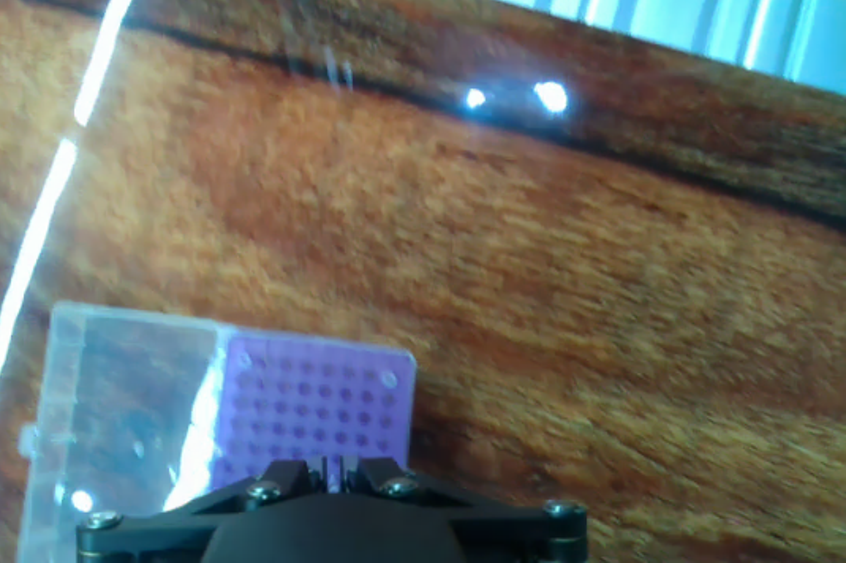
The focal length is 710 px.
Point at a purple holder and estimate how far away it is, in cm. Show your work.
Pixel: (317, 397)
Endpoints: (219, 407), (408, 425)
Span in the image = √((408 - 219)² + (425 - 407)²) = 190 px
Physical span ≈ 8.0 cm
Distance from the camera = focal length · physical span / span in the image = 710 · 8.0 / 190 = 29.9 cm
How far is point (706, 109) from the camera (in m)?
0.347
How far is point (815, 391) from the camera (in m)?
0.331
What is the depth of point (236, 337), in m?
0.306
